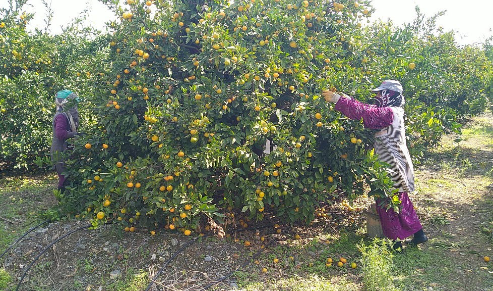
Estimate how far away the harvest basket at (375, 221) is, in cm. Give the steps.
Edge pixels: (371, 204), (379, 238)
Physical size ≈ 35.1 cm
Size in the image = √((379 - 371)² + (238 - 204)²) = 35 px
Focal length ≈ 390 px
Depth = focal length · physical size / size in the image = 390 · 35.1 / 35 = 391.1 cm
